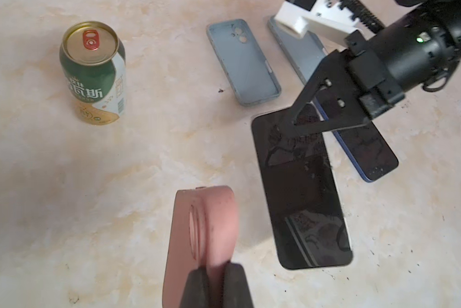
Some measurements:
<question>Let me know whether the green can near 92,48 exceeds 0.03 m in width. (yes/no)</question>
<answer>yes</answer>
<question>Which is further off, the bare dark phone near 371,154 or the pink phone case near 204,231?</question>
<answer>the bare dark phone</answer>
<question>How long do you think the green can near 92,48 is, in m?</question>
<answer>0.114 m</answer>
